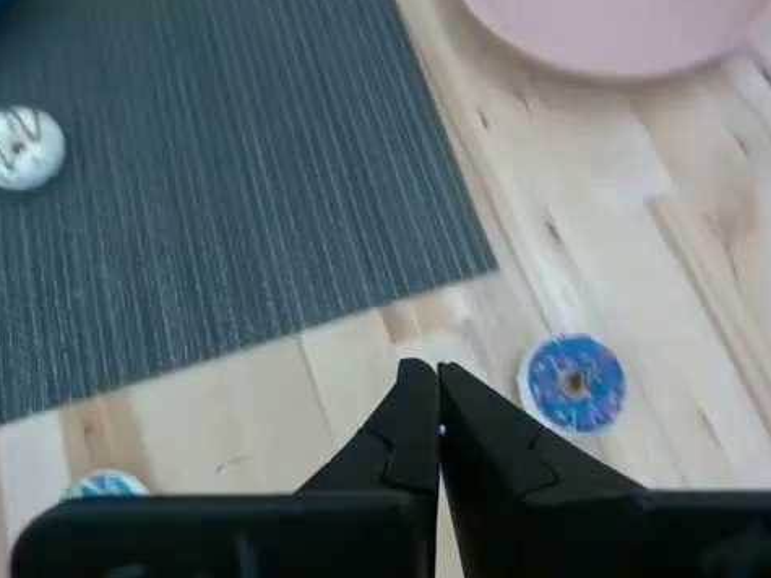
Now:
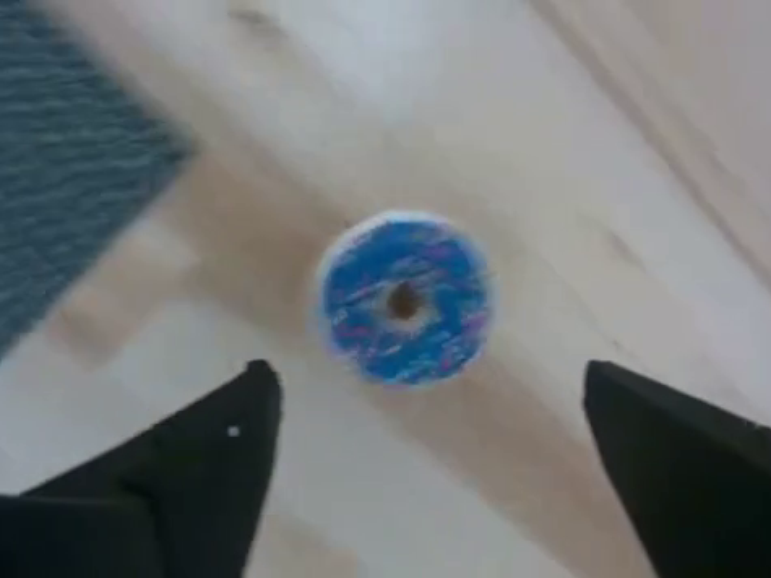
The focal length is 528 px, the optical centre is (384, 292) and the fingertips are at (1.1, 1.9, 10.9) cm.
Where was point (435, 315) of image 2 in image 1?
[589, 394]
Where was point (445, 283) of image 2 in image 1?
[599, 377]
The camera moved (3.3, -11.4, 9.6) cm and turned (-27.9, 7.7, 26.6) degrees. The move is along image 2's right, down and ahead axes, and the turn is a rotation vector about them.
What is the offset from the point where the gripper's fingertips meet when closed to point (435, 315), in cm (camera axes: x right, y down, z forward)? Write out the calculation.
Same point in image 1: (589, 394)
Lens distortion: small
Without the rotation = (589, 394) rotated by (27.9, -7.7, -26.6) degrees = (486, 50)
Parallax in y = 50 - 315 = -265 px
Pixels from centre = 50 - 292 = -242 px
Depth = (focal length · move down - pixels from centre · move ahead) / parallax = (528 · (-11.4) - (-242) · 9.6) / (-265) = (-6019.2 - (-2323.2)) / (-265) = -3696 / (-265) = 13.9 cm
Right of the camera = (x - centre x) · depth / focal length = (435 - 384) · 13.9 / 528 = 1.3 cm
Down from the camera = (y - centre y) · depth / focal length = (315 - 292) · 13.9 / 528 = 0.6 cm
From the fingertips = (right, down, depth) - fingertips = (1.3, 0.6, 13.9) - (1.1, 1.9, 10.9) = (0.2, -1.3, 3.0) cm
Between the fingers? no
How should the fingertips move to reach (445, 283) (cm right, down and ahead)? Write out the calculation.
Same point in image 1: (599, 377)
Lens distortion: small
Without the rotation = (599, 377) rotated by (27.9, -7.7, -26.6) degrees = (490, 28)
Parallax in y = 28 - 283 = -255 px
Pixels from centre = 28 - 292 = -264 px
Depth = (focal length · move down - pixels from centre · move ahead) / parallax = (528 · (-11.4) - (-264) · 9.6) / (-255) = (-6019.2 - (-2534.4)) / (-255) = -3484.8 / (-255) = 13.7 cm
Right of the camera = (x - centre x) · depth / focal length = (445 - 384) · 13.7 / 528 = 1.6 cm
Down from the camera = (y - centre y) · depth / focal length = (283 - 292) · 13.7 / 528 = -0.2 cm
From the fingertips = (right, down, depth) - fingertips = (1.6, -0.2, 13.7) - (1.1, 1.9, 10.9) = (0.5, -2.1, 2.8) cm
Between the fingers? no
